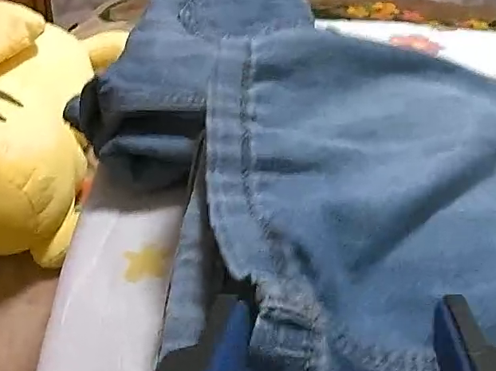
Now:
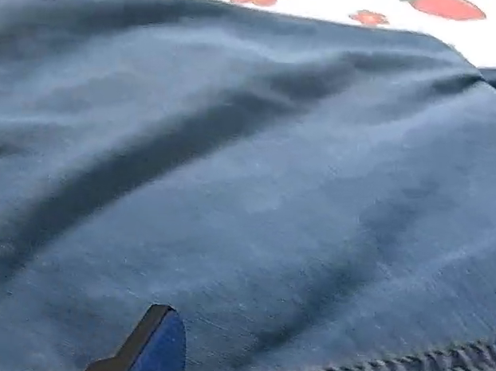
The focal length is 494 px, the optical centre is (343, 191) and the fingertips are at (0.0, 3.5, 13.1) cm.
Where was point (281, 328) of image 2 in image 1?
out of view
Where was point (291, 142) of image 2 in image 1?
out of view
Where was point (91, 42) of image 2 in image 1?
[365, 81]
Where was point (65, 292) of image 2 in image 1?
[408, 286]
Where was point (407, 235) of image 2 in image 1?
out of view
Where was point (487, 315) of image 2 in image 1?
out of view
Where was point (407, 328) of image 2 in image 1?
out of view
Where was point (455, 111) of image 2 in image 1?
out of view
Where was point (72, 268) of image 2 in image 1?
[409, 268]
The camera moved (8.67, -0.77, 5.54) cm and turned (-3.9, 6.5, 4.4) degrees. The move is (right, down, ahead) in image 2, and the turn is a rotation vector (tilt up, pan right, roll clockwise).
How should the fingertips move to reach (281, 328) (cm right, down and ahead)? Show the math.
Same point in image 1: out of view, so can't triangulate
Depth by eye: about 13.9 cm
Right of the camera: about -1.8 cm
Down from the camera: about 4.0 cm
From the fingertips = (right, down, depth) - fingertips = (-1.8, 4.0, 13.9) - (0.0, 3.5, 13.1) = (-1.8, 0.5, 0.8) cm
Would the fingertips close on that exact spot? maybe
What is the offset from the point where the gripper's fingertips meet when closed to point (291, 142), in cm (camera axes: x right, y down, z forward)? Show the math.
Same point in image 1: out of view, so can't triangulate
Depth by eye: about 19.3 cm
Right of the camera = (x - centre x) * depth / focal length = (291 - 343) * 19.3 / 494 = -2.0 cm
Down from the camera = (y - centre y) * depth / focal length = (142 - 191) * 19.3 / 494 = -1.9 cm
From the fingertips = (right, down, depth) - fingertips = (-2.0, -1.9, 19.3) - (0.0, 3.5, 13.1) = (-2.0, -5.4, 6.2) cm
Would the fingertips close on that exact spot? no
